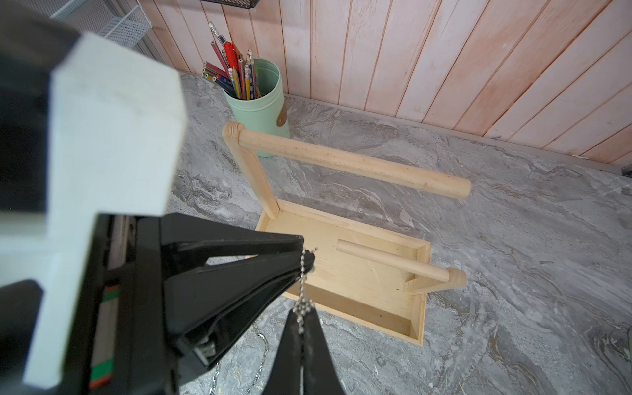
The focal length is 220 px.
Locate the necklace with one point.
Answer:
(302, 273)

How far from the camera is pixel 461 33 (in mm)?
367

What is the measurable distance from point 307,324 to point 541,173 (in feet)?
2.04

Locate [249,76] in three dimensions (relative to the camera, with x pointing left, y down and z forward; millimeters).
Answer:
(87, -178, 359)

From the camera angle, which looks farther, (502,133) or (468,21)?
(502,133)

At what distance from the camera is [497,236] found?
411mm

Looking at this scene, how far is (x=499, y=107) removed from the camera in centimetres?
43.7

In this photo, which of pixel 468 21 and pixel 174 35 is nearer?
pixel 468 21

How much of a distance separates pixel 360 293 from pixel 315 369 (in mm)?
359

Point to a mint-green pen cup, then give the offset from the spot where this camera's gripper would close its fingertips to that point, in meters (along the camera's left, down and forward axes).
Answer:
[256, 113], offset (0.085, -0.188, 0.303)

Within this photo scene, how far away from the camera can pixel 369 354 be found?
35.5cm

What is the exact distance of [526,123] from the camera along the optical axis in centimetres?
44.3

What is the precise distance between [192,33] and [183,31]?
27 millimetres

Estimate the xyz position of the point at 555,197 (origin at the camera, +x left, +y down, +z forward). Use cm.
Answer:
(-49.5, 0.5, 43.2)

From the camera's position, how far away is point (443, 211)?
1.432 ft

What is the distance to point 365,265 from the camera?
40.5 centimetres

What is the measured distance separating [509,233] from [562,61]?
272mm

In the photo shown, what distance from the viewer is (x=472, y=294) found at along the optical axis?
37.8 cm

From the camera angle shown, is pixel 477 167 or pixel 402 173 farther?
pixel 477 167
